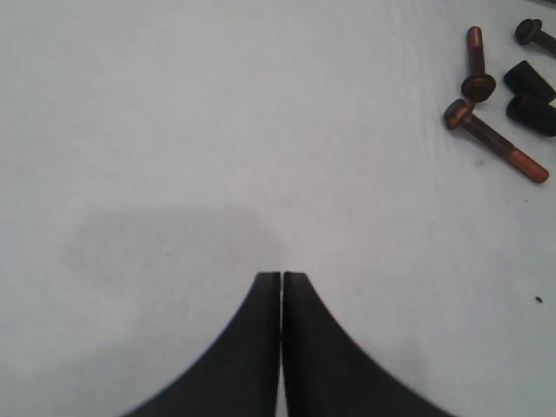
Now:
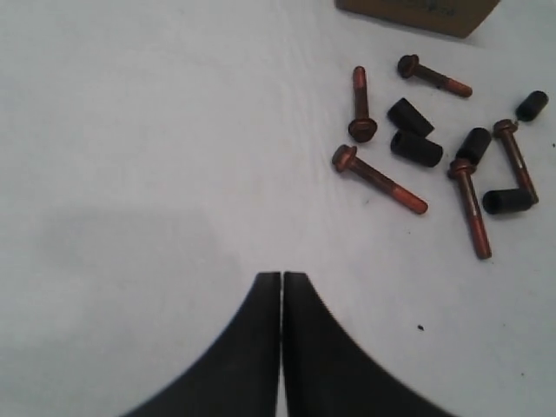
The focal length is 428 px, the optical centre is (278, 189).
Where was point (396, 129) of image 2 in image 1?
[513, 95]
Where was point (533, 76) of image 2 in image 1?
out of view
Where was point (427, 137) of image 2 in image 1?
[551, 104]
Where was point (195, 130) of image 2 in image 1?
[303, 75]
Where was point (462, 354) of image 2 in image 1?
out of view
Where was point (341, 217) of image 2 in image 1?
[452, 175]
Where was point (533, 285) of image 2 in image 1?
out of view
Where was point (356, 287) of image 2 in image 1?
[470, 244]
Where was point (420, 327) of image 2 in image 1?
[538, 299]
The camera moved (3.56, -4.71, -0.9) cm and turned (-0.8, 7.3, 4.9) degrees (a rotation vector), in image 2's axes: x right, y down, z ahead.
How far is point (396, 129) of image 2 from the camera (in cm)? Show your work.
Match in image 1: (513, 95)
Lens distortion: small
Without the rotation = (513, 95) rotated by (0.8, -7.3, -4.9) degrees = (439, 78)
Shift in y = 78 - 129 = -51 px
Pixels from centre = 78 - 189 = -111 px
Depth = (focal length · move down - pixels from centre · move ahead) / shift = (428 · (-4.71) - (-111) · (-0.9)) / (-51) = (-2015.88 - 99.9) / (-51) = -2115.78 / (-51) = 41.5 cm
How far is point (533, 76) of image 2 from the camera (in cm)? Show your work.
Match in image 1: out of view, so can't triangulate
Estimated depth ≈ 51.0 cm
